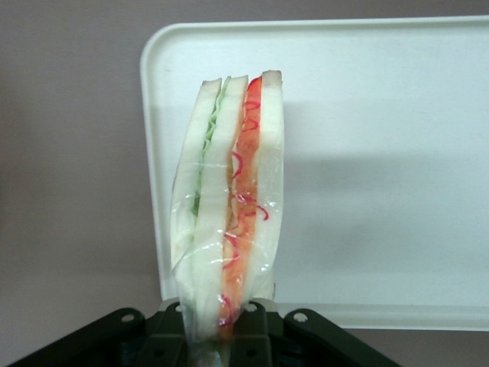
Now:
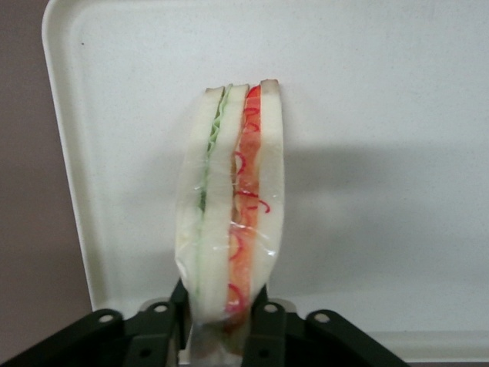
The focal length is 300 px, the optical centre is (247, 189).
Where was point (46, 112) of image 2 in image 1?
[135, 121]
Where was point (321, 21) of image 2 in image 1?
[351, 57]
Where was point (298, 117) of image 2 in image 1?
[330, 129]
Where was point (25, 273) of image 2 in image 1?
[107, 247]
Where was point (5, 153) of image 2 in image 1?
[101, 152]
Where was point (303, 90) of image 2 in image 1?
[335, 109]
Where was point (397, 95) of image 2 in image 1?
[409, 114]
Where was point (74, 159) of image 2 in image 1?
[154, 158]
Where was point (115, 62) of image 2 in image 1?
[192, 84]
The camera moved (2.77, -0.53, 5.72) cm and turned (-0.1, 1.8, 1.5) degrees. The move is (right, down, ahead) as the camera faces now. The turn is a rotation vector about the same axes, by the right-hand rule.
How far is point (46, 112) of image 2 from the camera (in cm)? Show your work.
Same point in image 1: (135, 121)
Lens distortion: small
Corrected for the turn = (135, 121) rotated by (0.1, -1.8, -1.5) degrees = (122, 123)
Shift in x = 122 − 46 = 76 px
Pixels from centre = 122 − 247 = -125 px
Depth = (focal length × move right − pixels from centre × move ahead) ÷ shift = (300 × 2.77 − (-125) × 5.72) ÷ 76 = (831 − (-715)) ÷ 76 = 1546 ÷ 76 = 20.3 cm
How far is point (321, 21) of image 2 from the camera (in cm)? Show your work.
Same point in image 1: (351, 57)
Lens distortion: small
Corrected for the turn = (351, 57) rotated by (0.1, -1.8, -1.5) degrees = (337, 55)
Shift in y = 55 − 21 = 34 px
Pixels from centre = 55 − 189 = -134 px
Depth = (focal length × move down − pixels from centre × move ahead) ÷ shift = (300 × (-0.53) − (-134) × 5.72) ÷ 34 = (-159 − (-766.48)) ÷ 34 = 607.48 ÷ 34 = 17.9 cm
